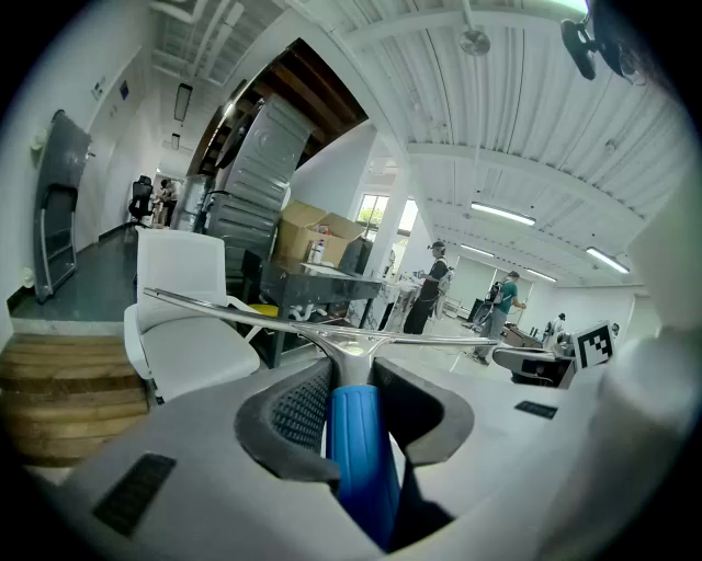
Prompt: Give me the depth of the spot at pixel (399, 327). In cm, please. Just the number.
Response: 285.9

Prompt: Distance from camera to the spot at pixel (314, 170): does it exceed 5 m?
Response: No

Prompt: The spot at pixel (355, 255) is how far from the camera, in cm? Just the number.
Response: 264.9

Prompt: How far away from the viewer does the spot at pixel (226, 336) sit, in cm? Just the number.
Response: 74.5

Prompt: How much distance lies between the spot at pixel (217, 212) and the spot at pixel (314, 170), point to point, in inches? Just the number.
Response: 76.9

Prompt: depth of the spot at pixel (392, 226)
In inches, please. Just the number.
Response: 102.5

